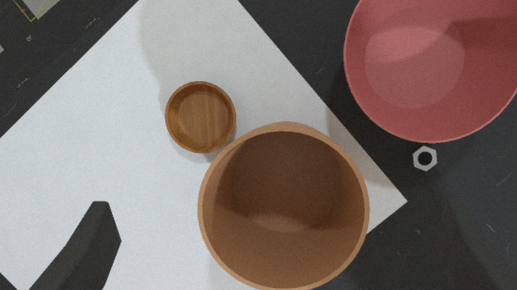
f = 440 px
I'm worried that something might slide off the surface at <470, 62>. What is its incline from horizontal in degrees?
55
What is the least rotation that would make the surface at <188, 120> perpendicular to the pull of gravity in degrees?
0
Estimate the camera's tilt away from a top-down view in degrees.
7
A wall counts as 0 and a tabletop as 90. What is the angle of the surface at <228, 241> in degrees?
1
